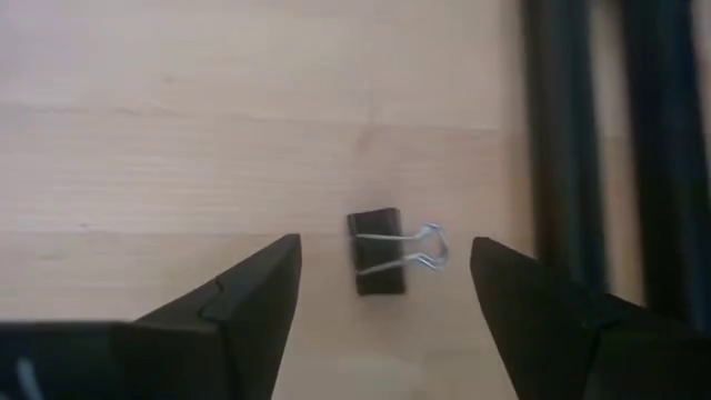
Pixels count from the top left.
(1) What's farther from the viewpoint: pixel x=509, y=47 or pixel x=236, y=199?
Solution: pixel x=509, y=47
(2) What's farther from the viewpoint: pixel x=503, y=301 or pixel x=147, y=275?
Solution: pixel x=147, y=275
(3) Tell me the distance from the viewpoint to the small black binder clip at x=378, y=255. [centimetres]
Solution: 14.3 cm
(4) How far are pixel x=373, y=119 and the small black binder clip at x=378, y=255 from each other in centimetres?
Solution: 5.6 cm
(5) From the viewpoint of this shot, is pixel x=72, y=41 under 20 cm away?
Solution: yep
(6) Is pixel x=373, y=119 out past 6 cm from the camera?
Solution: yep
